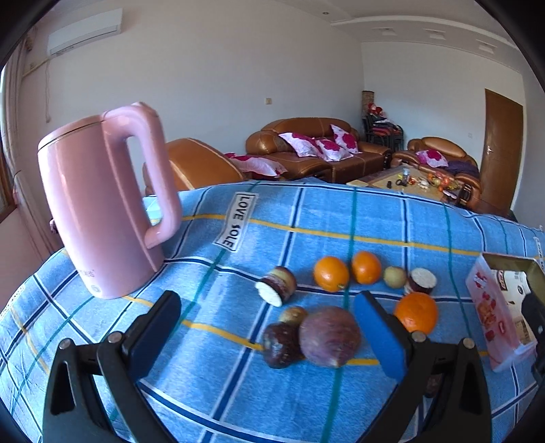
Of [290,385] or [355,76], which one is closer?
[290,385]

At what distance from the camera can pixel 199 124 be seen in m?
1.881

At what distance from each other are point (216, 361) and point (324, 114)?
3.497 metres

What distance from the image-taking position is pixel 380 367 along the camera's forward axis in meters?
0.127

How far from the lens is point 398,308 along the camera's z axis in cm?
15.3

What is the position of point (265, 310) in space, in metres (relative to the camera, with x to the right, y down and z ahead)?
(-0.001, 0.076, 0.196)

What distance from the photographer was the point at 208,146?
3.395 feet

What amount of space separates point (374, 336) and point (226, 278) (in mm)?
174

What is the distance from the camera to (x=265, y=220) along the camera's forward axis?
0.280 meters

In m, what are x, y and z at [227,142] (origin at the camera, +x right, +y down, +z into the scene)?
(-0.436, -1.020, 2.174)

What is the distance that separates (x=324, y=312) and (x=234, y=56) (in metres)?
2.616

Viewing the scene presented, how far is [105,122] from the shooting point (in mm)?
142

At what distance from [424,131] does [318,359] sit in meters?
4.265

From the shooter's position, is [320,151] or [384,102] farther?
[384,102]

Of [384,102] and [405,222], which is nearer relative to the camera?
[405,222]

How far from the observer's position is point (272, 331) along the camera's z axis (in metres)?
0.144

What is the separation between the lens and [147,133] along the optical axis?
160 millimetres

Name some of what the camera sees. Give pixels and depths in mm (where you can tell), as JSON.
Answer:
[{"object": "tin", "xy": [494, 307]}, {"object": "large reddish-purple apple", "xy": [329, 336], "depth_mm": 124}, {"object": "dark red fruit", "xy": [280, 345], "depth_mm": 133}, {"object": "small yellowish fruit", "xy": [395, 277], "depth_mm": 192}, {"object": "pink electric kettle", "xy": [99, 211], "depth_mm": 169}]
